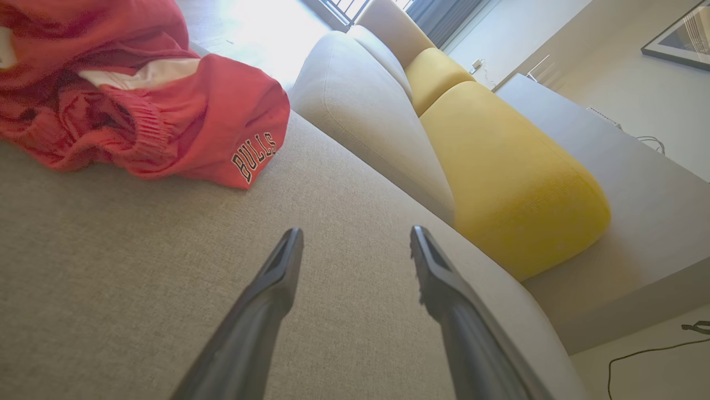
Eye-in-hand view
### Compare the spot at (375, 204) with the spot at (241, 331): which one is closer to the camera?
the spot at (241, 331)

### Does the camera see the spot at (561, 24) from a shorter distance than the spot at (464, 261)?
nope

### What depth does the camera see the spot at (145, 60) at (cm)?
~19 centimetres

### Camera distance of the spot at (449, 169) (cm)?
~112 centimetres

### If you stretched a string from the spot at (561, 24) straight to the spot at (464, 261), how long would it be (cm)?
~202 centimetres

